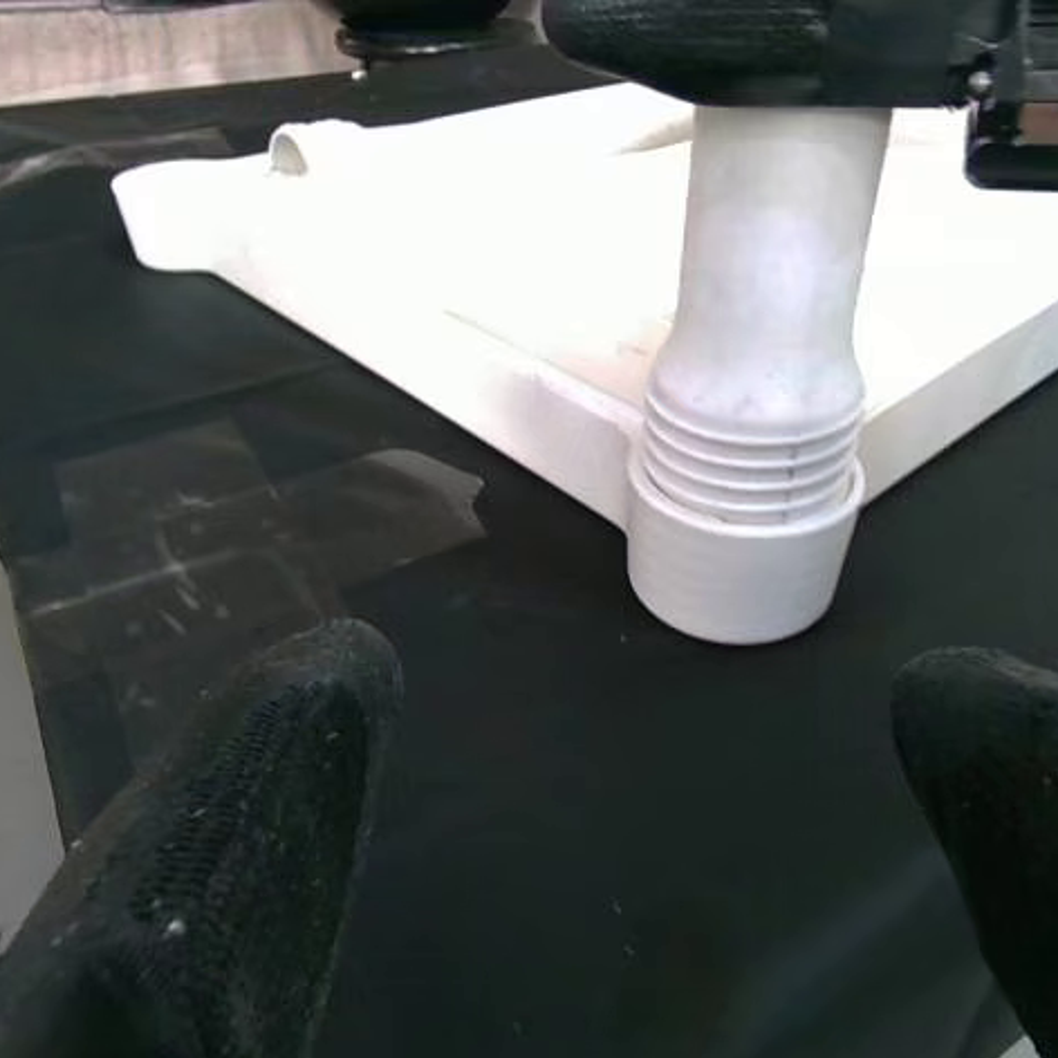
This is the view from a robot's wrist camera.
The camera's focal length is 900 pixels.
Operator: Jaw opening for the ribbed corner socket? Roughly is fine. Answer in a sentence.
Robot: Side to side, the width of the ribbed corner socket is about 40 mm.
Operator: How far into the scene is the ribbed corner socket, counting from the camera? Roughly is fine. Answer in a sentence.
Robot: The distance from the camera to the ribbed corner socket comes out to 171 mm.
